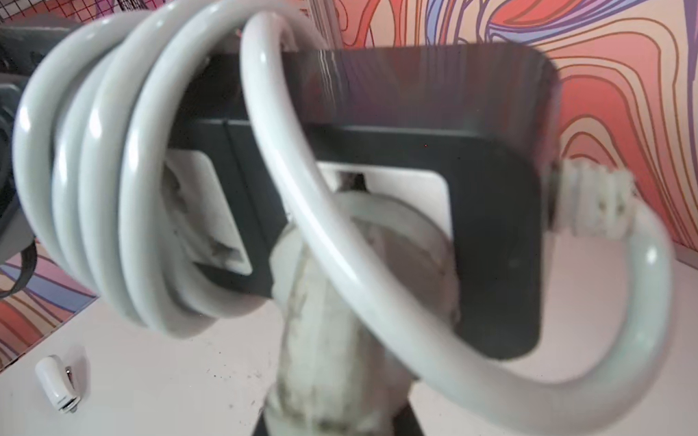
Between the spot at x=2, y=375 and the spot at x=293, y=335, the object deeper in the scene is the spot at x=2, y=375.
The distance from the camera to the spot at x=666, y=184 is 20.6 inches.
The distance between the lens and the spot at x=676, y=120 is 18.6 inches.
Measured point to point, the spot at x=613, y=131 and the spot at x=676, y=120 are 2.6 inches apart.
With the spot at x=164, y=22 set to zero depth, the spot at x=613, y=131 sits at 17.4 inches.
From where the picture was taken, the spot at x=81, y=183 is about 3.5 inches away.
